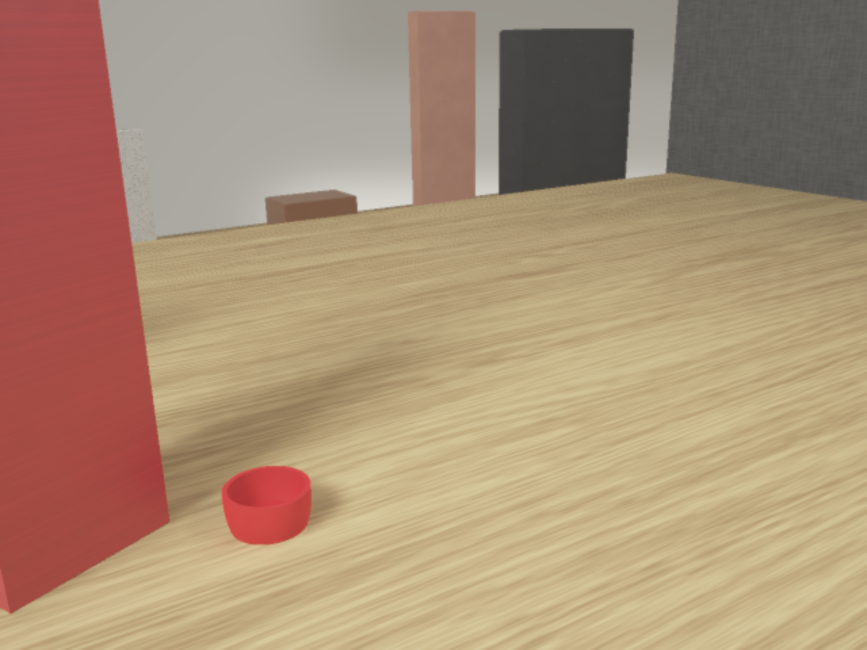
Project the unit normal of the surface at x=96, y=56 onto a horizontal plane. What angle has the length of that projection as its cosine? 0 degrees
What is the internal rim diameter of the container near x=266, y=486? 3 cm
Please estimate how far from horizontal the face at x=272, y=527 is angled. 84 degrees
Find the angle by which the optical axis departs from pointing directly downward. 71 degrees
